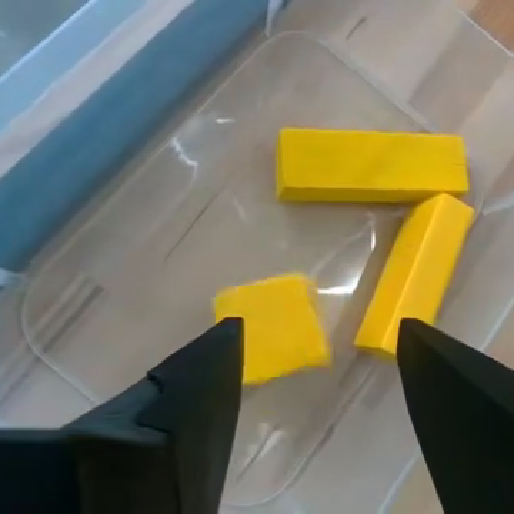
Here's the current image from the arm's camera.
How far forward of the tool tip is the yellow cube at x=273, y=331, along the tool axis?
The yellow cube at x=273, y=331: 3.3 cm.
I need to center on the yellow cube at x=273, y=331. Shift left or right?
Left, as far as I can tell.
